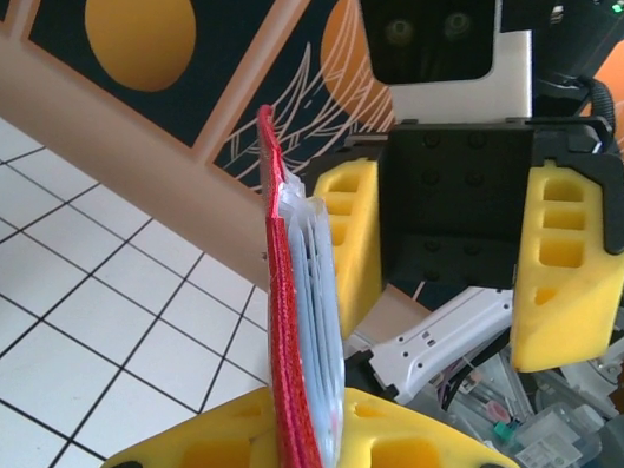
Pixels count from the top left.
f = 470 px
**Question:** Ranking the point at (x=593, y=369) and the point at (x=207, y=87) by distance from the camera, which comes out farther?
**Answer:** The point at (x=593, y=369)

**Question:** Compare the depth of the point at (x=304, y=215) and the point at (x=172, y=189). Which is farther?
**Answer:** The point at (x=172, y=189)

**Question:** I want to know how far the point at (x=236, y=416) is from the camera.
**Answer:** Around 7.8 cm

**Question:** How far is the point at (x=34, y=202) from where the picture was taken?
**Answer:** Around 61.7 cm

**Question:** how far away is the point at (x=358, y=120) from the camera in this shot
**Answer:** Around 72.6 cm

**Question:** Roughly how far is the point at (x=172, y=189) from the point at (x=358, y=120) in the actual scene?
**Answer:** Around 33.5 cm

